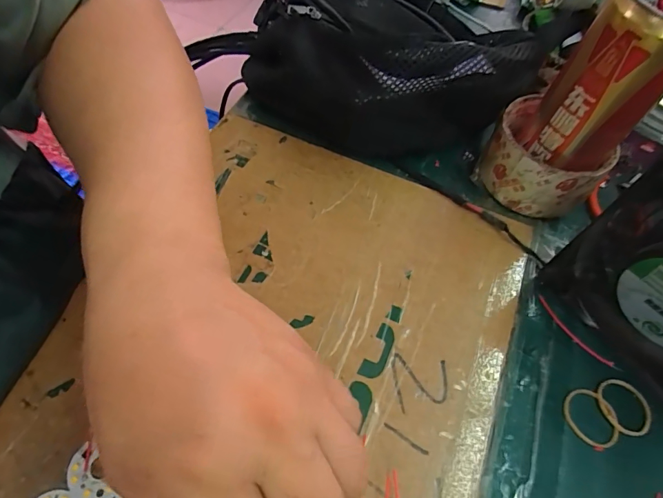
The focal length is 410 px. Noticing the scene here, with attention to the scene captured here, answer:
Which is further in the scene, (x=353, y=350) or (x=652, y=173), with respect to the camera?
(x=353, y=350)

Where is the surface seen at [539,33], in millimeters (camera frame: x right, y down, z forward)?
(164, -170, 322)

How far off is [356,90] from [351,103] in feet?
0.033

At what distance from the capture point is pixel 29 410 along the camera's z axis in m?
0.219

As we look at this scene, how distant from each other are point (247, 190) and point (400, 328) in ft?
0.483

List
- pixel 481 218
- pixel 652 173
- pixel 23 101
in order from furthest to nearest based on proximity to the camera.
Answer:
pixel 481 218 → pixel 23 101 → pixel 652 173

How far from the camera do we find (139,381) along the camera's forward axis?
136mm

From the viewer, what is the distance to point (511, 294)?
0.275 meters

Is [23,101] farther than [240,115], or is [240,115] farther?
[240,115]

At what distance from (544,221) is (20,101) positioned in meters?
0.361

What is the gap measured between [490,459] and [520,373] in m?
0.055

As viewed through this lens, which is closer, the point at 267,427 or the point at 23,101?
the point at 267,427

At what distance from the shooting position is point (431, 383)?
239mm

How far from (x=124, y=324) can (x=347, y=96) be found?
8.63 inches

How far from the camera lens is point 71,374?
0.230 metres

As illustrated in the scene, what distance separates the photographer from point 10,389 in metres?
0.224

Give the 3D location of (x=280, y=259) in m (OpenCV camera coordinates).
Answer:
(-0.034, 0.007, 0.275)

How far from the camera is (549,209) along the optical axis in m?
0.303

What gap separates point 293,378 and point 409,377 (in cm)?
11.6

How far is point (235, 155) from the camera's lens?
320 millimetres

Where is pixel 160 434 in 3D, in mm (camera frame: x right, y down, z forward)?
(-53, 58, 127)

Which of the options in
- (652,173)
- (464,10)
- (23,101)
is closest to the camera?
(652,173)

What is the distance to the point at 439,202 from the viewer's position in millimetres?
312
